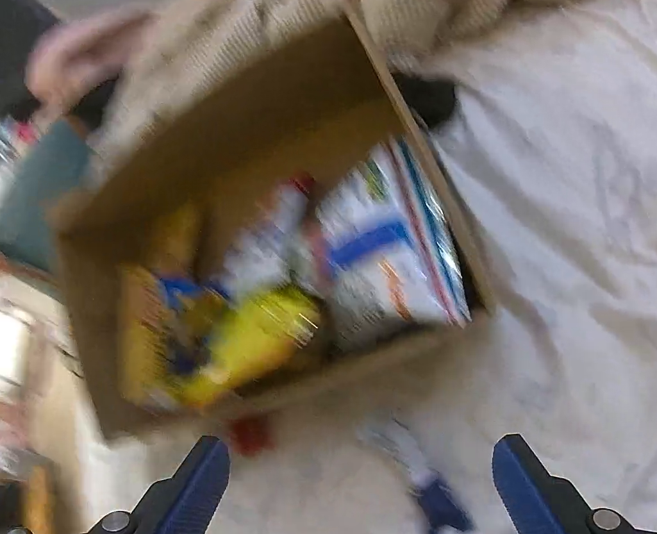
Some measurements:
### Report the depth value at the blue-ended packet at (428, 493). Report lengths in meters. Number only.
0.179

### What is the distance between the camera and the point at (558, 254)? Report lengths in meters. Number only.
0.215

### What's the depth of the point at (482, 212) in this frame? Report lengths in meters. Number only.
0.259

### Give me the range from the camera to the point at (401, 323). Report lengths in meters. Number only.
0.189

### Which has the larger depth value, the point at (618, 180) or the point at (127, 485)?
point at (127, 485)

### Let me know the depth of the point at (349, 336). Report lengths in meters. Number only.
0.220

